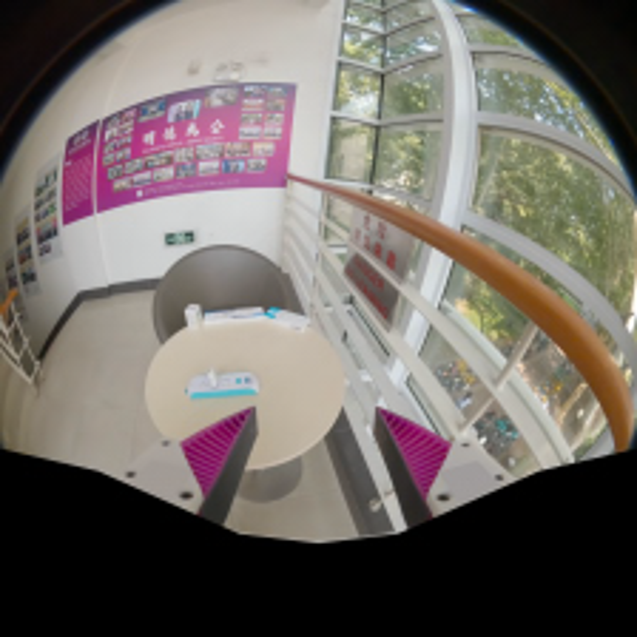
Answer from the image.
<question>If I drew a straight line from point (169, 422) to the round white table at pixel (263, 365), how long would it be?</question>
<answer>0.322 metres.</answer>
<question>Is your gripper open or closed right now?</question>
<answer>My gripper is open, with a clear gap between its two fingers.</answer>
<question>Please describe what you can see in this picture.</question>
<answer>I see a small round table with a few white and light-blue items on it, a grey chair behind it, a railing along large windows with trees outside, and purple posters on a white wall.</answer>
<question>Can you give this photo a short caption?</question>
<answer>A bright corner beside tall windows, with furniture and a purple display on the wall.</answer>
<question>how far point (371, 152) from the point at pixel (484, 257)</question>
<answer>2.661 metres.</answer>
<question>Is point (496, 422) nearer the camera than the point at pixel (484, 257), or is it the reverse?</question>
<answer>The point at pixel (484, 257).</answer>
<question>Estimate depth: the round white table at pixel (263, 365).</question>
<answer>0.708 metres.</answer>
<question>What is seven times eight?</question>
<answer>Seven times eight is fifty-six.</answer>
